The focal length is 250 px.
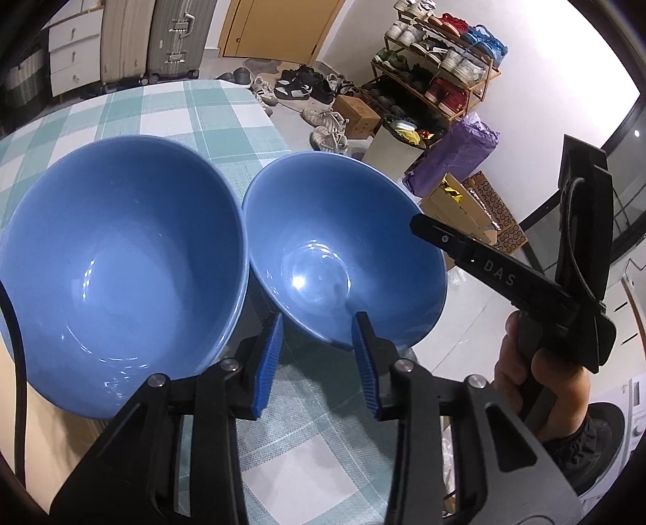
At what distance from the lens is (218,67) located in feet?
5.232

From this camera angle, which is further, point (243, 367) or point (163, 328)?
point (163, 328)

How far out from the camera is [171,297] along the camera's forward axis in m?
0.171

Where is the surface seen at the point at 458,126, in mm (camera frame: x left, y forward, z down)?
(-849, 1160, -741)

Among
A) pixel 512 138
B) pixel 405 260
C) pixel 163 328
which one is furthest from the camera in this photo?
pixel 512 138

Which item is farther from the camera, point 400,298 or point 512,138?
point 512,138

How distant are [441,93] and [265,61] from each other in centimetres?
180.2

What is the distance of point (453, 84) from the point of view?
1154 mm

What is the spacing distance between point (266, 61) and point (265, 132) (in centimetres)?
244.5

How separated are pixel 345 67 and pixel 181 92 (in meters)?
2.430

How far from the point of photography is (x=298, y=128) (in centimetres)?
145.1

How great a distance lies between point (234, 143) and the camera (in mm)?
323

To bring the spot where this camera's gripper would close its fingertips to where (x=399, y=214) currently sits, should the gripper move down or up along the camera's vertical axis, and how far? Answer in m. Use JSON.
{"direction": "up", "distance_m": 0.069}

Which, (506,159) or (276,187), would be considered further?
(506,159)

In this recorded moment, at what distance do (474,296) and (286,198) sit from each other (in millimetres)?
1524

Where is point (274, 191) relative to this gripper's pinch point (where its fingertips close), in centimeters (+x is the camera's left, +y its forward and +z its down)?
(3.2, 5.8, -8.1)

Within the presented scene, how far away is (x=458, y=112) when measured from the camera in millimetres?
1235

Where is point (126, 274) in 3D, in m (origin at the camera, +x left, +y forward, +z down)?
(0.162, 0.167, 0.021)

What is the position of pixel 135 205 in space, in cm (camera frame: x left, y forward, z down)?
(15.3, 16.7, -3.8)

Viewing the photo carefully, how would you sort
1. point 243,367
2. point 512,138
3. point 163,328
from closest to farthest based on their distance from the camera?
point 243,367, point 163,328, point 512,138

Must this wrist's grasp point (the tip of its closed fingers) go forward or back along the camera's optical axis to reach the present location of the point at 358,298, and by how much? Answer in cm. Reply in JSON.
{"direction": "forward", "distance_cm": 9.0}

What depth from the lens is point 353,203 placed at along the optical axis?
0.233 meters

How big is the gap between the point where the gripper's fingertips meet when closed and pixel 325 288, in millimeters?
88

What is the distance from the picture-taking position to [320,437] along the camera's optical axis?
17.7 centimetres

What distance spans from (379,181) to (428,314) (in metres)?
0.128

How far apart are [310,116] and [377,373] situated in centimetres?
175.5

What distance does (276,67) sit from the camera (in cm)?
195.7
